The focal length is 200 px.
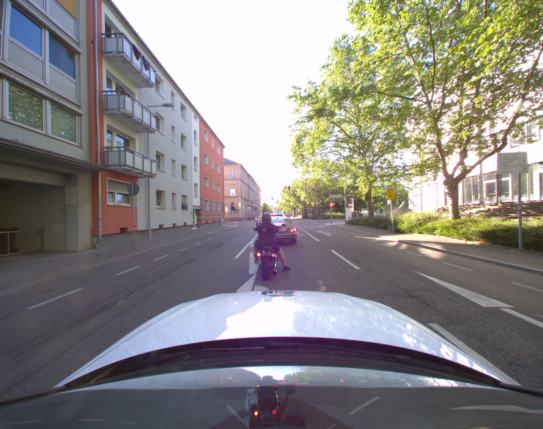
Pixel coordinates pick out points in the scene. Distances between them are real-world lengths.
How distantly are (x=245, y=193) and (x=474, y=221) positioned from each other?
4927 cm

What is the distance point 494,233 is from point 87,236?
17.7 meters

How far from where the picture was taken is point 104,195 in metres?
10.0

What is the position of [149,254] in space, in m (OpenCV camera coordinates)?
(-5.46, 1.76, 8.83)

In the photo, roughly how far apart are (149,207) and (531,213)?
79.2 ft

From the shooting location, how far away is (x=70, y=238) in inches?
350

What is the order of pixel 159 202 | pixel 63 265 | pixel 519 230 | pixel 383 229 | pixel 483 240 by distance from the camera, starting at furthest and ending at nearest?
1. pixel 383 229
2. pixel 159 202
3. pixel 483 240
4. pixel 519 230
5. pixel 63 265

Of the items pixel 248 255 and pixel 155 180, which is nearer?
pixel 248 255

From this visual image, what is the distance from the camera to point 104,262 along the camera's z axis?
7.55 meters

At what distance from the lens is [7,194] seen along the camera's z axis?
9103 mm

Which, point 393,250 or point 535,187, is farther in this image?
point 535,187

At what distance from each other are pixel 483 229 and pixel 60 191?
18.7 m

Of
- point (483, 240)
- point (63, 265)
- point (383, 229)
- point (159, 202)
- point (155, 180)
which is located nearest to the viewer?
point (63, 265)

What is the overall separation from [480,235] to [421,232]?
387cm

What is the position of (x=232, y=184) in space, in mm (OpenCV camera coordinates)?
(-10356, -6955, 48742)

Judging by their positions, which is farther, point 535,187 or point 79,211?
point 535,187

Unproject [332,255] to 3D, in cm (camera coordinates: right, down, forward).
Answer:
(212, 153, 747)

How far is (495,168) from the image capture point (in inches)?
284

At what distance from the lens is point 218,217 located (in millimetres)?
28787

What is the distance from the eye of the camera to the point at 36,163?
7339 millimetres

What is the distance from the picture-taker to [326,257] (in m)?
7.13

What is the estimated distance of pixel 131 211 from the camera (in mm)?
11781

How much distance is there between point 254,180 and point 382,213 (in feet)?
187
